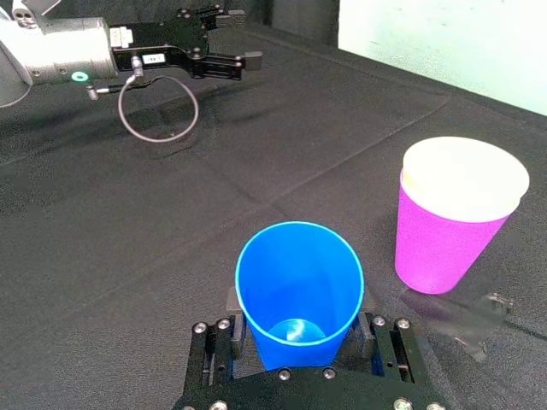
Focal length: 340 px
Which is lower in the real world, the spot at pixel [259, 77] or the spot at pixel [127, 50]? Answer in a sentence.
It's the spot at pixel [259, 77].
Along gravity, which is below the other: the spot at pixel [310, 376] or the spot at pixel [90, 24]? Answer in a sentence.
It's the spot at pixel [310, 376].
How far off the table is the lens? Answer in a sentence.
The camera is at 8.2 inches.
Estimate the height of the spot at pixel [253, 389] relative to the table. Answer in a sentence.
It's 3.9 inches up.
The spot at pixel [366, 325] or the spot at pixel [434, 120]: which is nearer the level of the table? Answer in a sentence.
It's the spot at pixel [434, 120].
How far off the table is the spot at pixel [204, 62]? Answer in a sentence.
It's 3.6 inches up.
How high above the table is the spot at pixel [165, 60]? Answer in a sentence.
Its height is 3.6 inches.
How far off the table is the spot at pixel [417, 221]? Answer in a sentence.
Its height is 2.7 inches.
